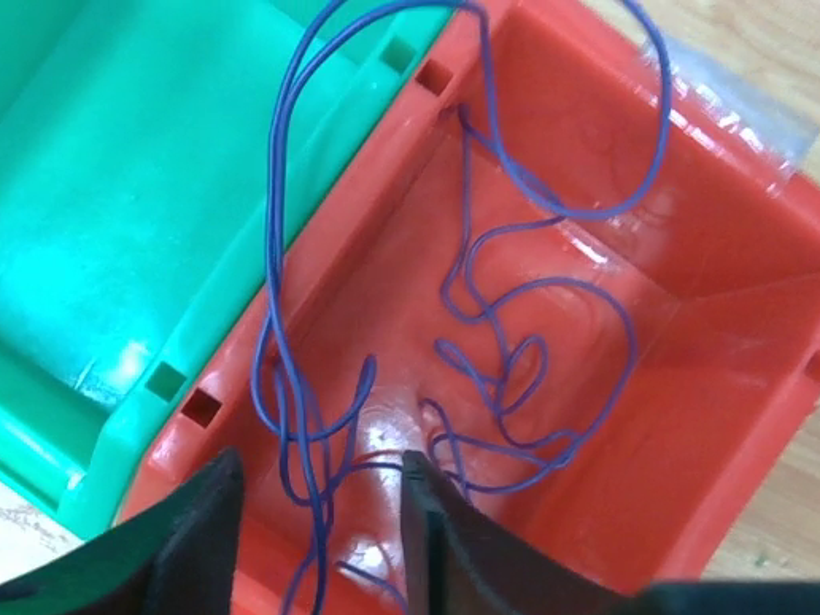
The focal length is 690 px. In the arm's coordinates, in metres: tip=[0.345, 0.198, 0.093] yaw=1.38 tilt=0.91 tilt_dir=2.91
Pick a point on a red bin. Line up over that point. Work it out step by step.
Red bin: at (701, 286)
Going straight down, the gripper lands at: (320, 447)
Error right in the image ≈ 0.117 m
Error up in the image ≈ 0.050 m
Image right, in the arm's axes = (cos(yaw), sin(yaw)) = (cos(1.38), sin(1.38)) = (0.190, 0.982)
Image up, in the arm's axes = (-sin(yaw), cos(yaw)) = (-0.982, 0.190)
Move = error right × image right + error up × image up = 0.117 × (0.190, 0.982) + 0.050 × (-0.982, 0.190) = (-0.027, 0.124) m
Goal = tip + move = (0.345, 0.198) + (-0.027, 0.124) = (0.318, 0.322) m
Distance to move = √((-0.027)² + 0.124²) = 0.127 m
Lined up before the move (within 0.02 m)? 0.127 ≥ 0.02, so no
